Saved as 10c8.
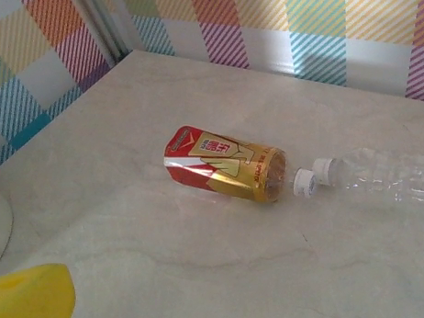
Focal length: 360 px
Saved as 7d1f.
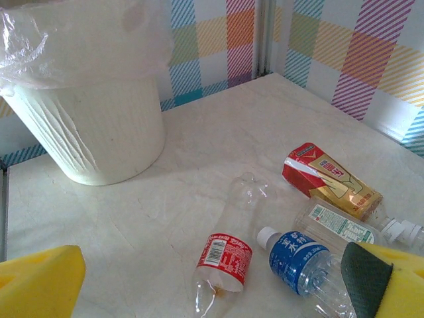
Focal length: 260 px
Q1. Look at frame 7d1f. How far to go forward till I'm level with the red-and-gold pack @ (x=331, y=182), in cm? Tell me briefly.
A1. 25.5 cm forward.

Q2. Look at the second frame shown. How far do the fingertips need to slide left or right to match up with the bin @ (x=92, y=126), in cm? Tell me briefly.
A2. Probably 17.4 cm left.

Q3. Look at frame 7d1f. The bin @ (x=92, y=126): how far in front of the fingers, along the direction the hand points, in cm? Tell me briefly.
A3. Around 29.7 cm to go.

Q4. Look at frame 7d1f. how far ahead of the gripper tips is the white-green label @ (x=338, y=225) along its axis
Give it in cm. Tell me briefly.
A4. 19.1 cm from the fingertips.

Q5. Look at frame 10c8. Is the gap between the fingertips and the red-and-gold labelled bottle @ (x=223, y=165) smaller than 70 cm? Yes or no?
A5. yes

